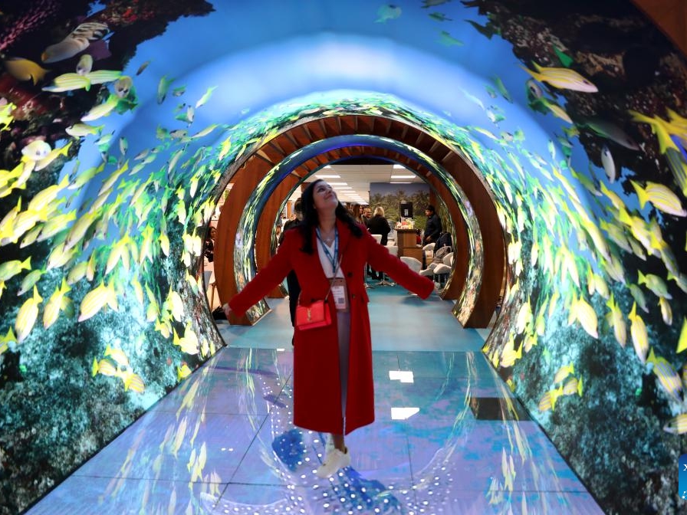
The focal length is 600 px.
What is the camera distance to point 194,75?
4064 mm

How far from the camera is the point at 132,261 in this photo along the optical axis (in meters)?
5.06

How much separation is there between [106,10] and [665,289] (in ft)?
9.26

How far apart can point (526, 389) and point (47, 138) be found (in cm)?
398

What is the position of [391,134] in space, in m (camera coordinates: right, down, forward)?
(0.72, -1.85, 9.08)

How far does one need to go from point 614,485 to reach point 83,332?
11.3 ft

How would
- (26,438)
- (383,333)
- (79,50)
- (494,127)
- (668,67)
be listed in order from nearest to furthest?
(668,67), (79,50), (26,438), (494,127), (383,333)

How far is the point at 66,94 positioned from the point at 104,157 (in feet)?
2.96

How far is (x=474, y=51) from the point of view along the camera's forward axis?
3.38 metres

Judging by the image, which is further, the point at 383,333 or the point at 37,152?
the point at 383,333

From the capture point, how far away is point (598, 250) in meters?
3.48

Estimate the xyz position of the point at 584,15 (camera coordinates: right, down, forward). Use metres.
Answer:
(0.94, -0.95, 2.34)

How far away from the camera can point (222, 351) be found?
23.9 feet

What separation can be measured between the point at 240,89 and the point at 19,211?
2.13 metres

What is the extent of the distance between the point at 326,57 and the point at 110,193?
179cm

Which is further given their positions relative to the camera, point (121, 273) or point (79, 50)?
point (121, 273)

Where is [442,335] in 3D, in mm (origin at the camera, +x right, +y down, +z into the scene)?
(1350, 1066, 8244)

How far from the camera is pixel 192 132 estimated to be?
5.11 meters

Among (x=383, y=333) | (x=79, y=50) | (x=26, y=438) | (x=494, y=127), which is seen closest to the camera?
(x=79, y=50)

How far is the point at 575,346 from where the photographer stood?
405 centimetres

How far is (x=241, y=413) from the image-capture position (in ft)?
16.0

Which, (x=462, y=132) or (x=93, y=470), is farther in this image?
(x=462, y=132)

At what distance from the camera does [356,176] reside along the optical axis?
2470 cm
